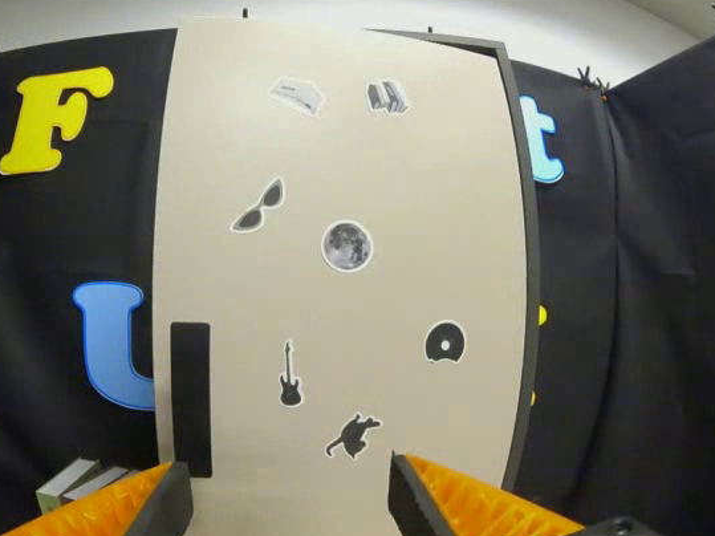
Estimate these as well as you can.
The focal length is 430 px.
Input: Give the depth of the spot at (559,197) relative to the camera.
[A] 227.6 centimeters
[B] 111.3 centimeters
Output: B
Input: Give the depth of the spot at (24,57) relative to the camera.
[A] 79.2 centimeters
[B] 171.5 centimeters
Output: A
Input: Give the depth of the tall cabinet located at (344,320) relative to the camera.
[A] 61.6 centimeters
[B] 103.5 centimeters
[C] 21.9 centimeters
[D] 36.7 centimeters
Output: D
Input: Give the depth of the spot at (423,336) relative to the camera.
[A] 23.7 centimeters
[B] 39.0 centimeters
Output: B
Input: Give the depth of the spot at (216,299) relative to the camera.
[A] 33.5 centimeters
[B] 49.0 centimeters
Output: A
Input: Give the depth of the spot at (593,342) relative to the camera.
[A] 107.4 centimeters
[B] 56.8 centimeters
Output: A
